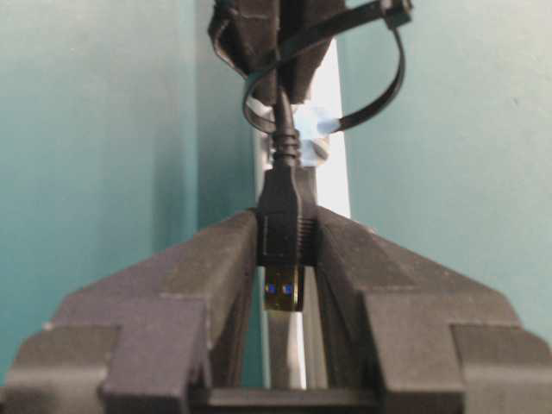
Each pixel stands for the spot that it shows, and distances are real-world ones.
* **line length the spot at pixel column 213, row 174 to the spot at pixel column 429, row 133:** 8.7 cm.
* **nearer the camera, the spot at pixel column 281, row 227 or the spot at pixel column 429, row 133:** The spot at pixel column 281, row 227.
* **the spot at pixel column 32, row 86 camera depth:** 21.0 cm.
